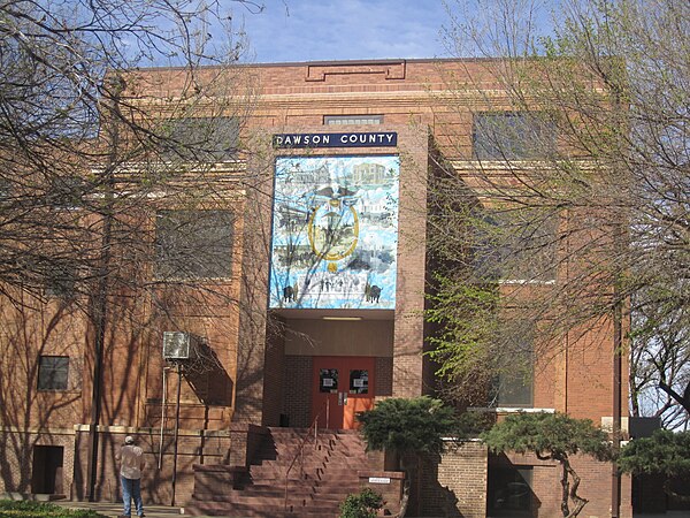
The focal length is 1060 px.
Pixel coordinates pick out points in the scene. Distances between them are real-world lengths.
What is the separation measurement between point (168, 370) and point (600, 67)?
18.4m

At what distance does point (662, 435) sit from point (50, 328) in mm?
18577

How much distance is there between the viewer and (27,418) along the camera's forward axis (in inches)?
1284

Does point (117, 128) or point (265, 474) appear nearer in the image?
point (117, 128)

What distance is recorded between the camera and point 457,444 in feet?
90.6

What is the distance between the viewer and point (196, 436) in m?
30.5

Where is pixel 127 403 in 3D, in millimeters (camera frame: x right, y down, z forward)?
(-6516, 4315, 31828)

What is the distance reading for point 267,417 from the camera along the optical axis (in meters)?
30.5

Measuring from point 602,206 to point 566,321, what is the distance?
2.32 metres

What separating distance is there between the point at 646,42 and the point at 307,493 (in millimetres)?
14540

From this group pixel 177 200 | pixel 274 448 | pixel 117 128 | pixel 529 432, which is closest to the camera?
pixel 117 128

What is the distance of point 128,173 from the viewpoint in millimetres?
18172

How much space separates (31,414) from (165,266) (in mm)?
13336

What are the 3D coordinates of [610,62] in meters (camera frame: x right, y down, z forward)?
(4.30, -3.18, 17.28)

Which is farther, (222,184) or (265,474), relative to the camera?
(265,474)

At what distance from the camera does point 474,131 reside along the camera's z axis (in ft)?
68.6

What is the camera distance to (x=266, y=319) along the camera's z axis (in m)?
29.9

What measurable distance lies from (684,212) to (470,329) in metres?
5.61

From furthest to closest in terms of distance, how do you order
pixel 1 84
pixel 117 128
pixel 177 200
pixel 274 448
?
1. pixel 274 448
2. pixel 177 200
3. pixel 117 128
4. pixel 1 84

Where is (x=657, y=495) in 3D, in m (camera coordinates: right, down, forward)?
(11.93, 9.03, 40.66)

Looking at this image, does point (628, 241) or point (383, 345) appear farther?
point (383, 345)

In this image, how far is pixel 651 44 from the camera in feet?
54.0

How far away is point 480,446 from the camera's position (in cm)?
2836
